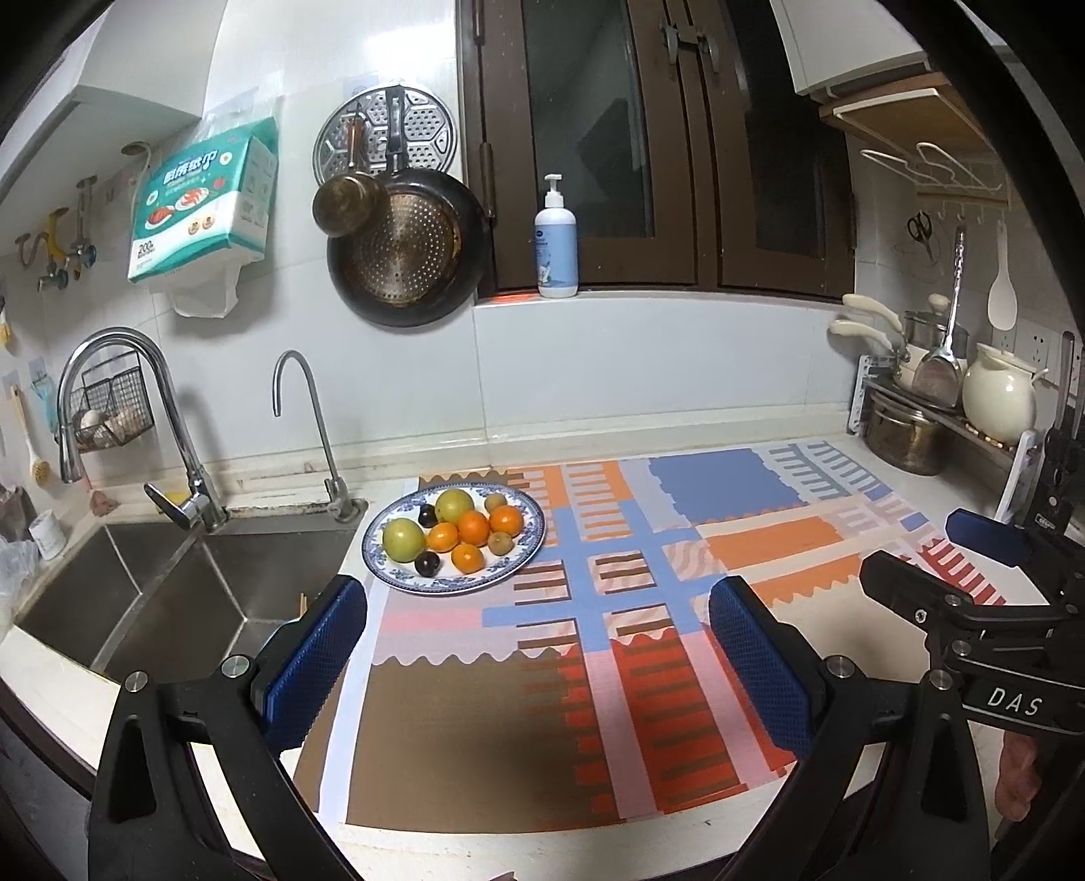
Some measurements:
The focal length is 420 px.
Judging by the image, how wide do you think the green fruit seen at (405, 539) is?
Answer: The green fruit seen at (405, 539): about 0.047 meters.
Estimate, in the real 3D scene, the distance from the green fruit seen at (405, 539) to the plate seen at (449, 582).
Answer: Roughly 0.075 meters in a straight line.
